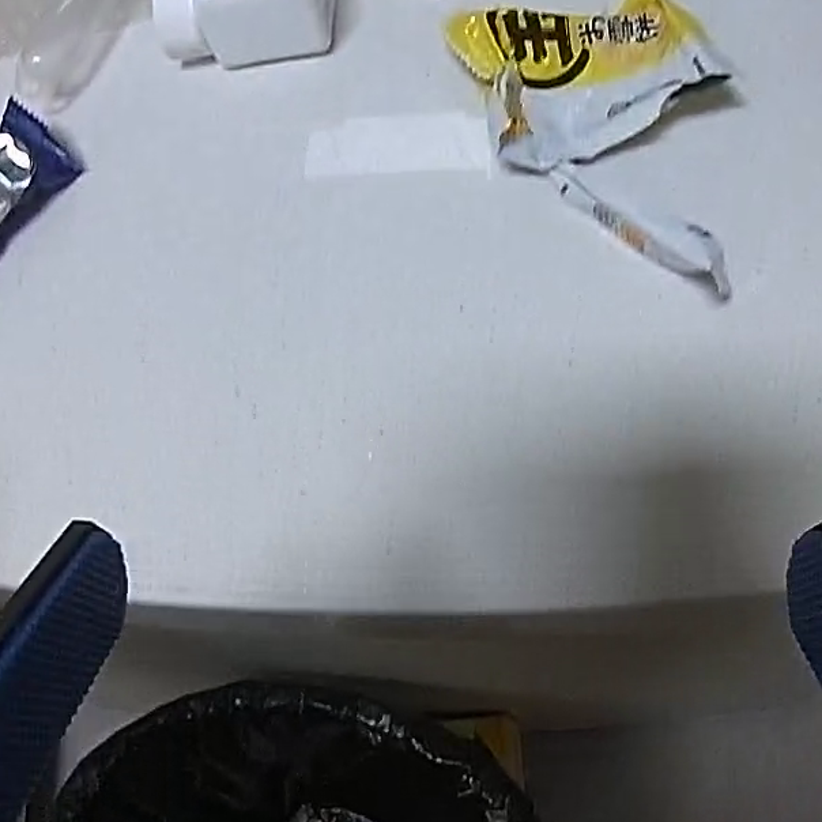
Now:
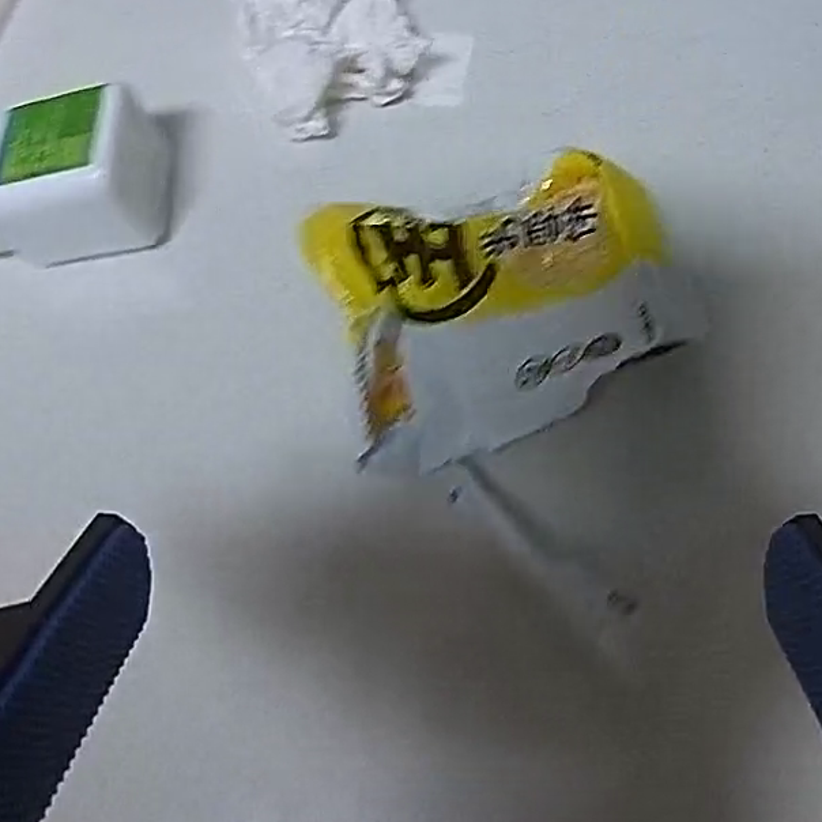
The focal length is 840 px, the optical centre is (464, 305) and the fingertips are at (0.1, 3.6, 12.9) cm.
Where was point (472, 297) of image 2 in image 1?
[572, 72]
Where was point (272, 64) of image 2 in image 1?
out of view
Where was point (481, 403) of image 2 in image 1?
[581, 129]
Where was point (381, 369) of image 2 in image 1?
[509, 106]
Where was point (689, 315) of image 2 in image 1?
[728, 65]
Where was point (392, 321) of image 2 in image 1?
[515, 80]
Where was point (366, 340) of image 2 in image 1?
[496, 91]
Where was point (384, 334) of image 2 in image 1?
[510, 86]
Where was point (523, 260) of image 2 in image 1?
[607, 49]
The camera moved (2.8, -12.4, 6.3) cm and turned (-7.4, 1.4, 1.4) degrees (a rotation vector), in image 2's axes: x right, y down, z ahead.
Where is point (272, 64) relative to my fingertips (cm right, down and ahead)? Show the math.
In image 1: out of view, so can't triangulate
Estimated depth ≈ 25.1 cm
Right of the camera ≈ -6.0 cm
Down from the camera ≈ -7.5 cm
From the fingertips = (right, down, depth) − fingertips = (-6.0, -7.5, 25.1) − (0.1, 3.6, 12.9) = (-6.1, -11.1, 12.2) cm
Is that point where the fingertips would close? no
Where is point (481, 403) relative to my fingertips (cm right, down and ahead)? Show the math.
In image 1: (581, 129)
Lens distortion: small
Without the rotation = (581, 129) rotated by (7.4, -1.4, -1.4) degrees = (558, 10)
Parallax in y = 10 − 403 = -393 px
Pixels from centre = 10 − 305 = -295 px
Depth = (focal length × move down − pixels from centre × move ahead) ÷ parallax = (840 × (-12.4) − (-295) × 6.3) ÷ (-393) = (-10416 − (-1858.5)) ÷ (-393) = -8557.5 ÷ (-393) = 21.8 cm
Right of the camera = (x − centre x) × depth ÷ focal length = (481 − 464) × 21.8 ÷ 840 = 0.4 cm
Down from the camera = (y − centre y) × depth ÷ focal length = (403 − 305) × 21.8 ÷ 840 = 2.5 cm
From the fingertips = (right, down, depth) − fingertips = (0.4, 2.5, 21.8) − (0.1, 3.6, 12.9) = (0.3, -1.1, 8.9) cm
Is that point where the fingertips would close? no
